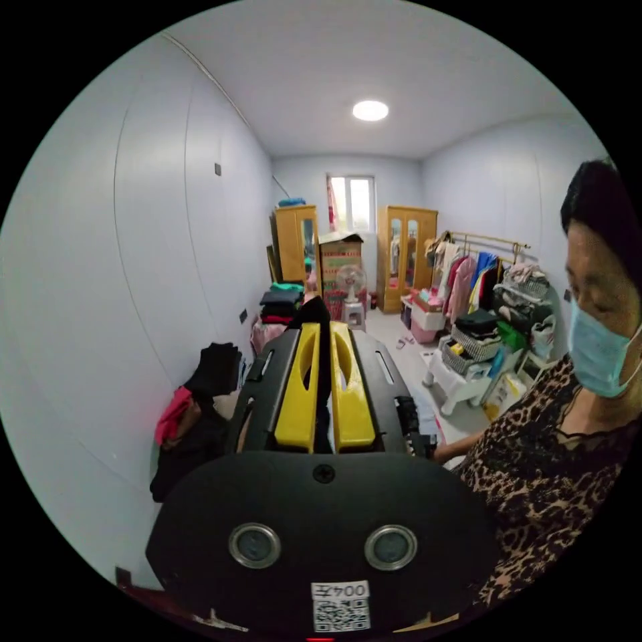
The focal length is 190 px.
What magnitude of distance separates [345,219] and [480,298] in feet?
9.740

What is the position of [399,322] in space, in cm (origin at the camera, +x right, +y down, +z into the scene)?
(147.5, -9.7, 350.0)

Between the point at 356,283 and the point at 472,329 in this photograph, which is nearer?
the point at 472,329

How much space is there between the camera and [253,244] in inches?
88.51

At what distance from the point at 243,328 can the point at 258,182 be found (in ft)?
7.113

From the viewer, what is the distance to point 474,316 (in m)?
1.458

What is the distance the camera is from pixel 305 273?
3380 mm

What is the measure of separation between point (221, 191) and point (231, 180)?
27.2 centimetres

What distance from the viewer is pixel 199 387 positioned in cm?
78.5

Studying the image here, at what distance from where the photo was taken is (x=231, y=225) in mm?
1600

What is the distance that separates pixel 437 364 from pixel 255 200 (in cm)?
308.5

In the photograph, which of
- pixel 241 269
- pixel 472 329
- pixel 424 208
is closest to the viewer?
pixel 472 329

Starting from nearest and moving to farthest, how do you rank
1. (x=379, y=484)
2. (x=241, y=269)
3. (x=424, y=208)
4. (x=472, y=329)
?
(x=379, y=484), (x=472, y=329), (x=241, y=269), (x=424, y=208)

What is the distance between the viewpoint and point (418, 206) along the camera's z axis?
3205 mm

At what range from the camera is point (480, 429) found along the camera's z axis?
1.384m

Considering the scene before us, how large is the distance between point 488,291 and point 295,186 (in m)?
3.584

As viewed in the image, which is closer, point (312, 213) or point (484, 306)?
point (484, 306)

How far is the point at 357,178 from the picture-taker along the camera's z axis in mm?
3047

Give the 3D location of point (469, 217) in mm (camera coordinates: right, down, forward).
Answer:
(2195, -1651, 2033)

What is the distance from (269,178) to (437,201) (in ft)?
10.281

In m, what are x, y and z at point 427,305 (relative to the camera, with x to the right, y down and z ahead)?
(1.512, -0.316, 2.497)

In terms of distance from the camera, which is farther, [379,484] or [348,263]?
[348,263]

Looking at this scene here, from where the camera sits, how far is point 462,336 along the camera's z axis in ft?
5.050
